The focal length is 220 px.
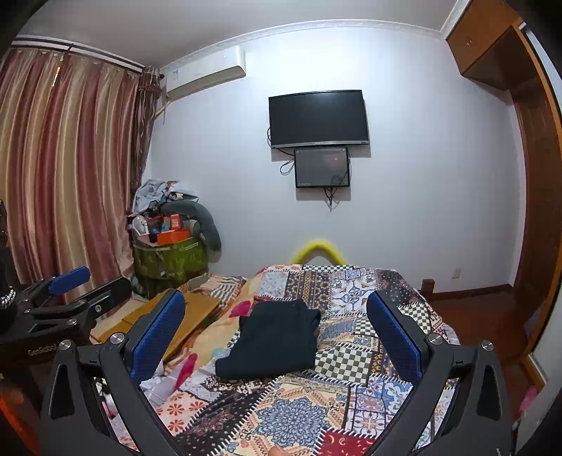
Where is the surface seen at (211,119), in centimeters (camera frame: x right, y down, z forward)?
(-56.1, -101.8, 169.1)

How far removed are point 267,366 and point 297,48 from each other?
2.116 metres

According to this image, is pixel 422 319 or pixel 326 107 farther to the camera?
pixel 326 107

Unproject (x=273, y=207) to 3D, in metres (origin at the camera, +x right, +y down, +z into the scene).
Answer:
(-0.007, -0.198, 1.710)

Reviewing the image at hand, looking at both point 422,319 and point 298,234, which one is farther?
point 298,234

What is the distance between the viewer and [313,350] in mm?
465

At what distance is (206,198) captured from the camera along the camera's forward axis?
185.1 centimetres

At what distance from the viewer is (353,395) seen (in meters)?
0.340

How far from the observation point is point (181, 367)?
1.645 feet

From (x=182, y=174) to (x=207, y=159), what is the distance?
314 mm

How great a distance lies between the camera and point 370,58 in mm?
1214

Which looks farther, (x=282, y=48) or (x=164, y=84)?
(x=164, y=84)

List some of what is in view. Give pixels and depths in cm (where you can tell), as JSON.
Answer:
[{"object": "striped curtain", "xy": [67, 168]}, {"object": "pants", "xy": [270, 342], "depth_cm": 52.3}, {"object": "green bin", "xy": [169, 260], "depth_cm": 152.6}, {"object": "quilt", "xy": [299, 414], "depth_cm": 28.5}]

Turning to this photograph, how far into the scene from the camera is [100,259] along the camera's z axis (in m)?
1.274

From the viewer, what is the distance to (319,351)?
1.584 feet

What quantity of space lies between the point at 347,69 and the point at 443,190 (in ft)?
4.031

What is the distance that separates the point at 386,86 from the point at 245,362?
6.328ft

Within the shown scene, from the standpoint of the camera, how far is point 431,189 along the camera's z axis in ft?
4.391
